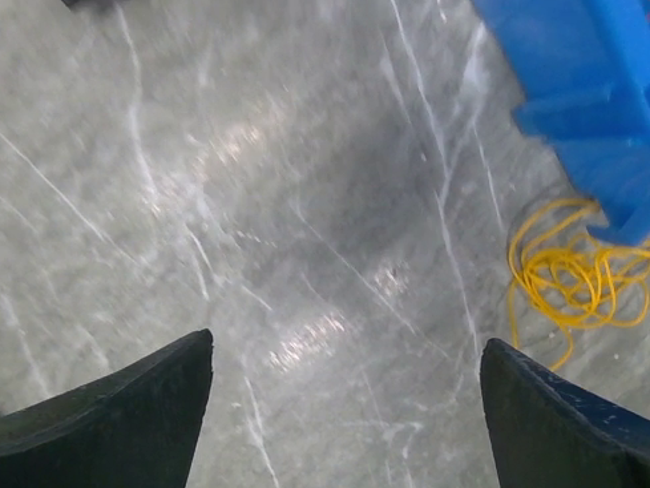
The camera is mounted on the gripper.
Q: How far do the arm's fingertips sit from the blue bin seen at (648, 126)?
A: Distance from the claw tips to the blue bin seen at (648, 126) is estimated at 117 millimetres.
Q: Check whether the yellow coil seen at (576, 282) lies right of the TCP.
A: Yes.
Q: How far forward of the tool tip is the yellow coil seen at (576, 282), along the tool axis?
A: Only counting the approach direction, the yellow coil seen at (576, 282) is forward of the fingertip plane by 107 millimetres.
